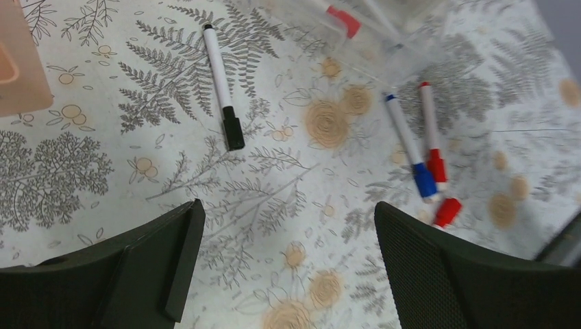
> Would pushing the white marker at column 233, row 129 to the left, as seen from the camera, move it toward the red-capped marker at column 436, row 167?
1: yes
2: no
2
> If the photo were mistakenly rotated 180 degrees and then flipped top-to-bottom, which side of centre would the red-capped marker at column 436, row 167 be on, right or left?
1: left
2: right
1
